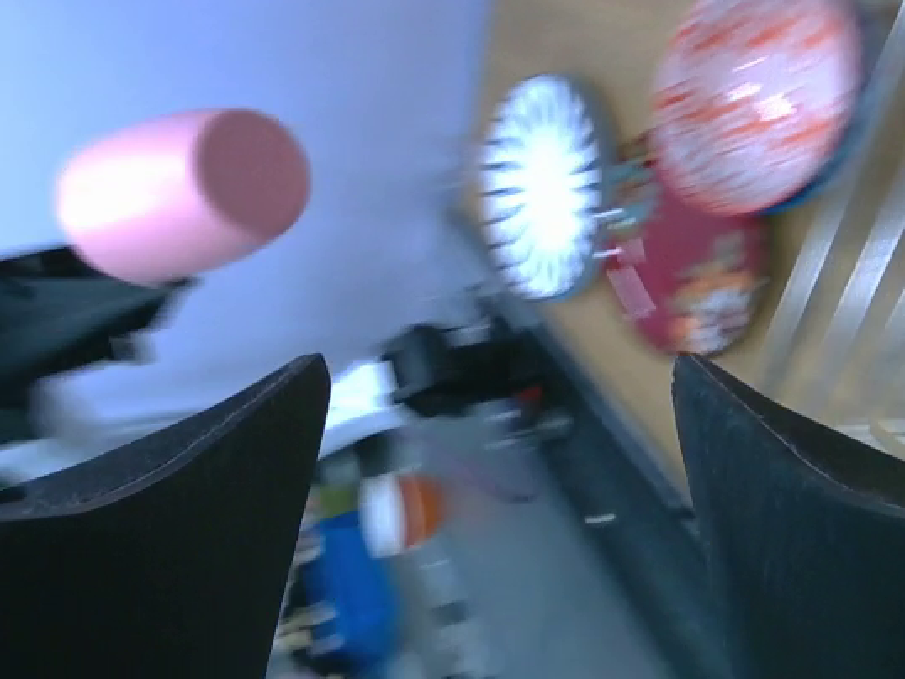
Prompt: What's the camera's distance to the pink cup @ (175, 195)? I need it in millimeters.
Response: about 258 millimeters

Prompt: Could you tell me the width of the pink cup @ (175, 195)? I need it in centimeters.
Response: about 6.6 centimeters

